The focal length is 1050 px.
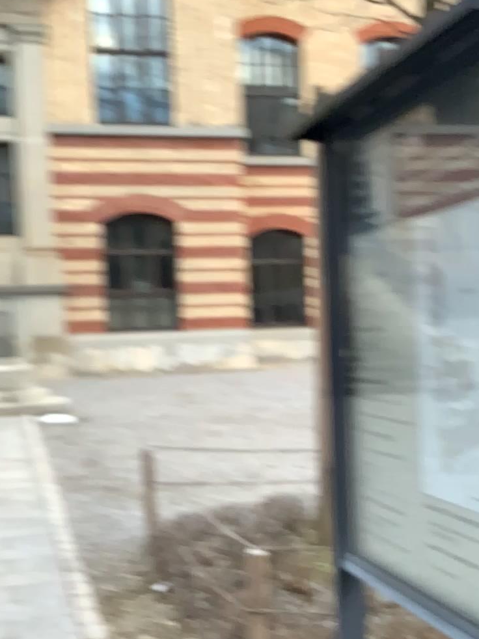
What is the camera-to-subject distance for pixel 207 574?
4.84 m

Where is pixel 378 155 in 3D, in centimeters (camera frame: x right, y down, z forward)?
(32, -38, 243)

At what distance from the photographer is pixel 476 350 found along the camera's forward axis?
77.5 inches

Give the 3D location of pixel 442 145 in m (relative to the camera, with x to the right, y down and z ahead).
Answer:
(0.41, -0.35, 2.13)

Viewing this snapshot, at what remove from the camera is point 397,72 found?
7.37 ft

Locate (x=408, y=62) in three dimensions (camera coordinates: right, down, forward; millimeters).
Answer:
(350, -532, 2204)

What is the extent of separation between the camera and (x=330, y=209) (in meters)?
2.68

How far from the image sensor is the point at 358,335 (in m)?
2.56

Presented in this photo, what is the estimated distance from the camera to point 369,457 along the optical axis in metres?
2.54

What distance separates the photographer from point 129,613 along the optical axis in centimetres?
485

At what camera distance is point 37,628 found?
4.64 m

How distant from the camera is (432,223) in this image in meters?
2.17
